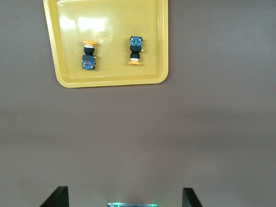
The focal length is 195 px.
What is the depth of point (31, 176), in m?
0.714
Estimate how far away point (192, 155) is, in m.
0.691
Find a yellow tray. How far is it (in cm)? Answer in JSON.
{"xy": [109, 80], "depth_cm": 58.6}
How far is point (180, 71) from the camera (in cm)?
60.1
